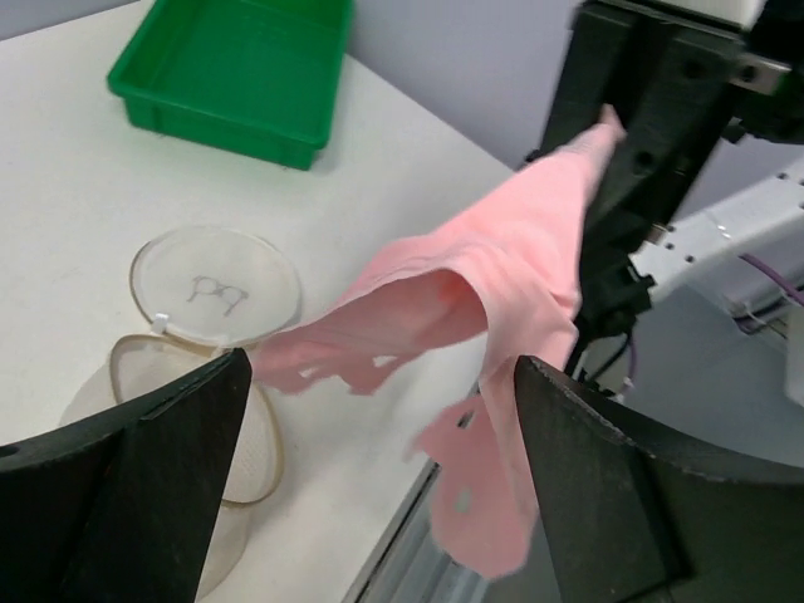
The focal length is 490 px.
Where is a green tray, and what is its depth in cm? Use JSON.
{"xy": [239, 76], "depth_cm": 68.2}
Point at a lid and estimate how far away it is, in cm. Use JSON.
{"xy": [216, 288], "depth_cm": 50.4}
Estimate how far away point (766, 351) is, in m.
0.743
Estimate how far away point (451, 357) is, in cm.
55.7
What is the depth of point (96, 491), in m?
0.076
